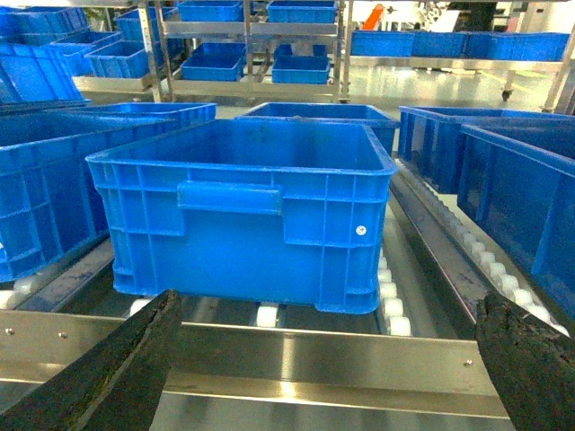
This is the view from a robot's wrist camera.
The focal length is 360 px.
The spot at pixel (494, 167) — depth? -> 62.2 cm
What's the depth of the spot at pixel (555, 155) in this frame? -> 44.9 cm
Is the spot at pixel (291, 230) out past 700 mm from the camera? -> no
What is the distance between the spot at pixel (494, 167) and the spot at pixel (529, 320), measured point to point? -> 62.3 cm
